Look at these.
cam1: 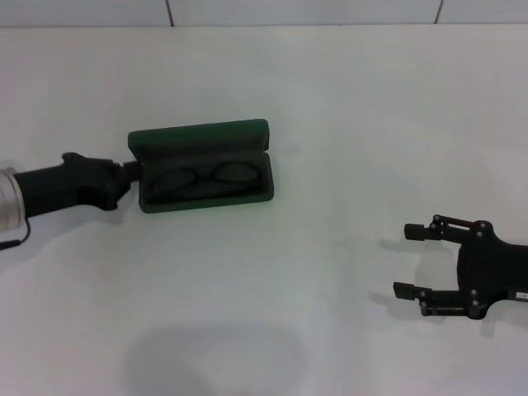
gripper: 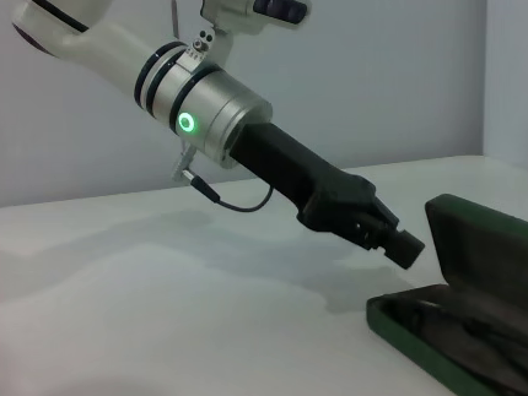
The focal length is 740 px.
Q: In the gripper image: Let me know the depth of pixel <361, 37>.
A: Estimated at 86.3 cm.
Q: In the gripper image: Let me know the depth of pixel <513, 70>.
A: Its depth is about 84.1 cm.
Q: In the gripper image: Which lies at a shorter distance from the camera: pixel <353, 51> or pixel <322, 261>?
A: That would be pixel <322, 261>.
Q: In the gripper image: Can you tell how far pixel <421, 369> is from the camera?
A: The camera is 43.0 cm from pixel <421, 369>.
